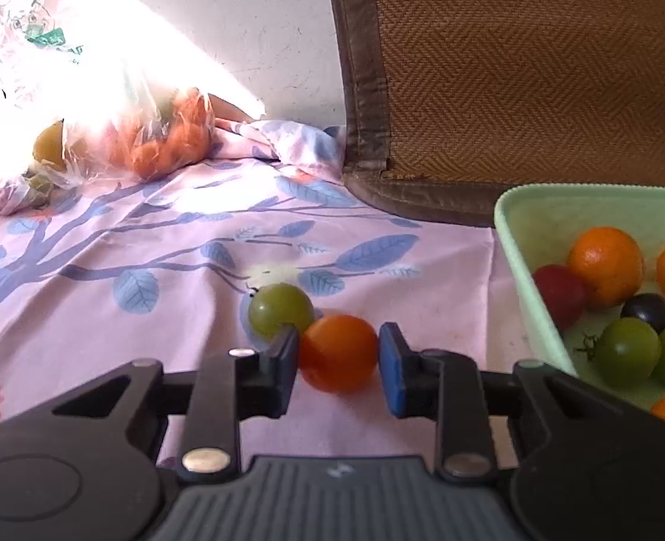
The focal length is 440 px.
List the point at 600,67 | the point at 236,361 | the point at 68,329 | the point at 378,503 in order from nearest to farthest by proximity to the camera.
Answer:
1. the point at 378,503
2. the point at 236,361
3. the point at 68,329
4. the point at 600,67

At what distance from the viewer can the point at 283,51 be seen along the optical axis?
0.338 metres

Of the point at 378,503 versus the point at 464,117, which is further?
the point at 464,117

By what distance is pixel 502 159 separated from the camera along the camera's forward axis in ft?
1.006

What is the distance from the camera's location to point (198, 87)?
1.192ft

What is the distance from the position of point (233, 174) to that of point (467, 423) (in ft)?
1.009

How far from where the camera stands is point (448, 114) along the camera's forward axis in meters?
0.318

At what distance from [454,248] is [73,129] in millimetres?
338

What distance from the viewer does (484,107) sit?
0.304 m

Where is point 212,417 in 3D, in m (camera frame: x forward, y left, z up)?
(0.071, 0.020, -0.025)

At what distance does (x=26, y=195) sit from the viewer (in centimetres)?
29.5

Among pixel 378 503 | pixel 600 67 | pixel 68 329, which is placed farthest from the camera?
pixel 600 67

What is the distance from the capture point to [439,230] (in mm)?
262

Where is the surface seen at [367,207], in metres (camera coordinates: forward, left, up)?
(0.292, -0.023, 0.042)

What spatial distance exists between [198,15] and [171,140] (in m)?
0.117

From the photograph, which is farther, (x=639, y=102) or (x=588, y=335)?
(x=639, y=102)

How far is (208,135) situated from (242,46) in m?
0.086

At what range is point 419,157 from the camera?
32.8 cm

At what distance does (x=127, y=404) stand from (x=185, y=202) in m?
0.253

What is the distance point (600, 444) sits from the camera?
0.186ft

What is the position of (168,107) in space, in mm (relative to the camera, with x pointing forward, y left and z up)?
(365, 151, 147)

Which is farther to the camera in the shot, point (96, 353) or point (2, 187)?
point (2, 187)

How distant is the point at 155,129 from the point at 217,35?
0.332 feet
